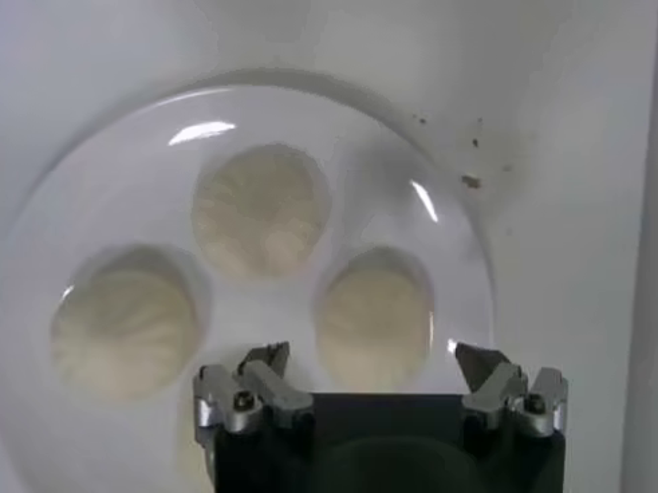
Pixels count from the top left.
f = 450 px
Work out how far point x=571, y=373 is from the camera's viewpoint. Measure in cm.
33
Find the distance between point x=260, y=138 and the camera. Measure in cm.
29
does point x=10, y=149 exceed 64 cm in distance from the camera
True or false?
false
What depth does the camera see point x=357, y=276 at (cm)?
31
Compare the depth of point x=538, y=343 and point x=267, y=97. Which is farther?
point x=538, y=343
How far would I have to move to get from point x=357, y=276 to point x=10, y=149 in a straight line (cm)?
24
